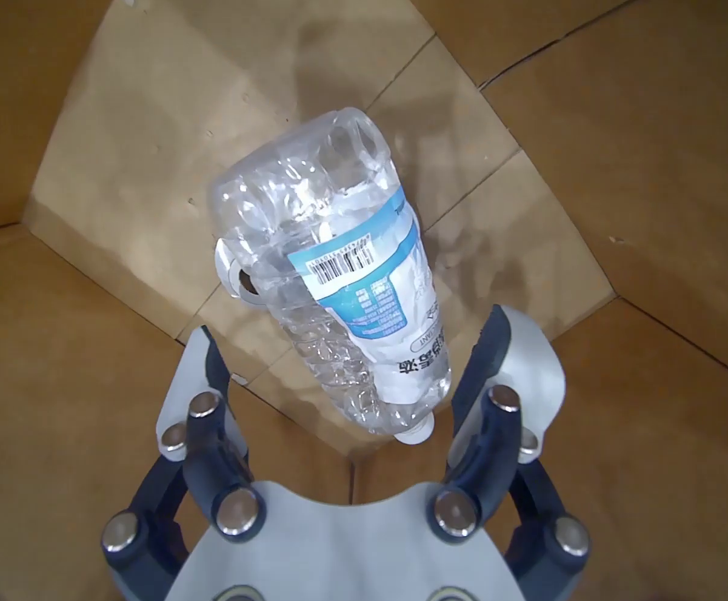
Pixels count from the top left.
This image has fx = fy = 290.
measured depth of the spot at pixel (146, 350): 18 centimetres
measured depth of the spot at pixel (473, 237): 16 centimetres
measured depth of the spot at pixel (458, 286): 18 centimetres
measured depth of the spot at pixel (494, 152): 14 centimetres
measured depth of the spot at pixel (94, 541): 11 centimetres
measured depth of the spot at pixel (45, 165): 15 centimetres
